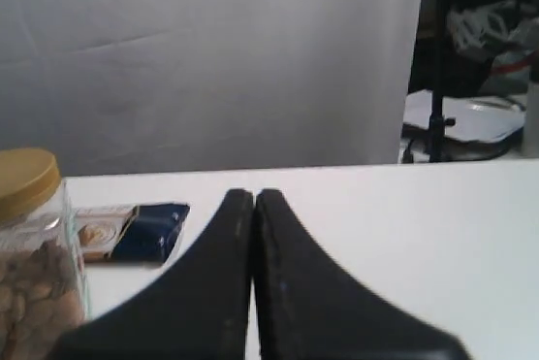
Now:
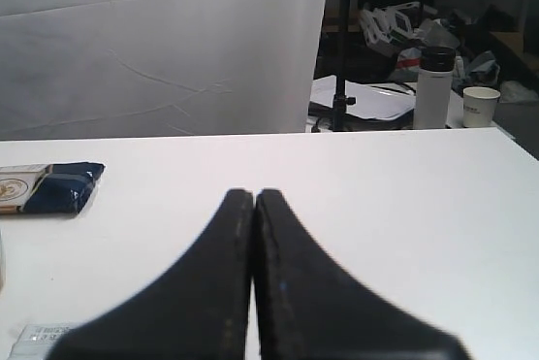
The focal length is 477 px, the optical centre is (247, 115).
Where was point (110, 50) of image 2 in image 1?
[192, 77]
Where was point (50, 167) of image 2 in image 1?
[137, 209]
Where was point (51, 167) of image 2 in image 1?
[138, 209]
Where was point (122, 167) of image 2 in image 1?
[206, 206]
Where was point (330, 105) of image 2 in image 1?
[425, 126]
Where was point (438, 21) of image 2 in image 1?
[538, 20]
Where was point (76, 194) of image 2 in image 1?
[162, 240]
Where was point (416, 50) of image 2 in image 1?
[513, 55]
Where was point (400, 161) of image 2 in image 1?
[523, 202]
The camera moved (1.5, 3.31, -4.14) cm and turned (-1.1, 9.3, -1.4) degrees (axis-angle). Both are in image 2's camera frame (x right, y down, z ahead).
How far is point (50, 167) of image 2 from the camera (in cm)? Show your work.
Same point in image 1: (137, 209)
Lens distortion: small
With the camera's turn undone = (137, 209) rotated by (1.1, -9.3, 1.4) degrees = (50, 200)
Disparity in y = 200 - 167 = 33 px
Pixels from centre = 200 - 115 = 85 px
Depth = (focal length · move down - pixels from centre · move ahead) / disparity = (477 · 3.31 - 85 · (-4.14)) / 33 = (1578.87 - (-351.9)) / 33 = 1930.77 / 33 = 58.5 cm
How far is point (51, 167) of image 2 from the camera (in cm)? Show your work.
Same point in image 1: (138, 209)
Lens distortion: small
With the camera's turn undone = (138, 209) rotated by (1.1, -9.3, 1.4) degrees = (51, 200)
Disparity in y = 200 - 167 = 33 px
Pixels from centre = 200 - 115 = 85 px
Depth = (focal length · move down - pixels from centre · move ahead) / disparity = (477 · 3.31 - 85 · (-4.14)) / 33 = (1578.87 - (-351.9)) / 33 = 1930.77 / 33 = 58.5 cm
